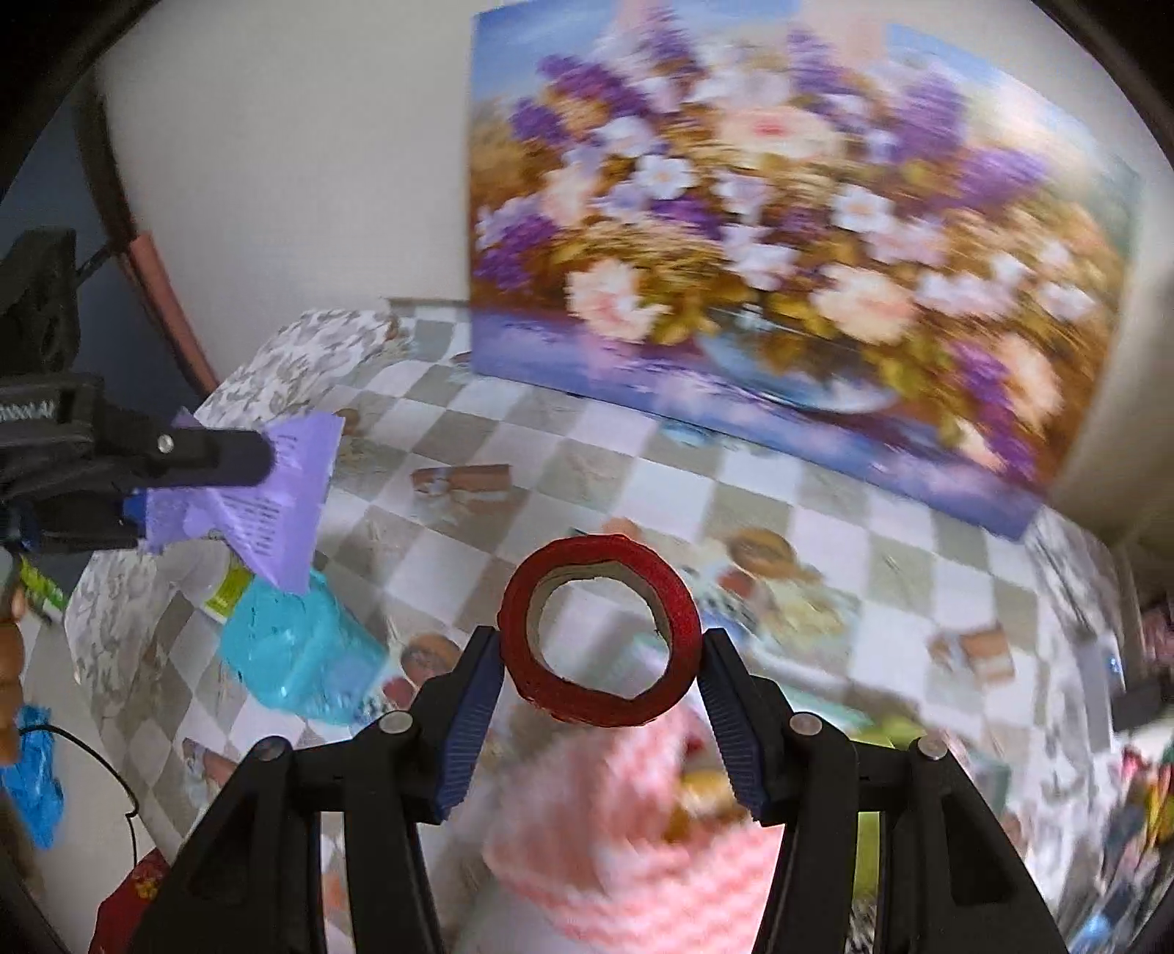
**Question:** In a right-to-left scan of the image, is the flower painting at pixel (813, 233) met after or before the midpoint?
**Answer:** before

**Question:** After mirroring the image left-to-right, would the red tape roll at pixel (577, 558) sit to the left or right of the purple packet at pixel (266, 521)?
**Answer:** left

**Question:** Suppose the image is rotated 180 degrees. Which of the red tape roll at pixel (577, 558) or the flower painting at pixel (813, 233) would end up nearer the bottom edge?
**Answer:** the flower painting

**Question:** If the only one of the flower painting at pixel (813, 233) and the red tape roll at pixel (577, 558) left unmoved is the one nearest the lens, is the red tape roll at pixel (577, 558) left unmoved?
**Answer:** yes

**Question:** If objects were handed over in order from the top of the image to the bottom, which of the purple packet at pixel (266, 521) or the flower painting at pixel (813, 233) would be handed over last?
**Answer:** the purple packet

**Question:** Approaching the flower painting at pixel (813, 233) to sweep it over to the purple packet at pixel (266, 521): come at it from the right or left, in camera terms?
**Answer:** right

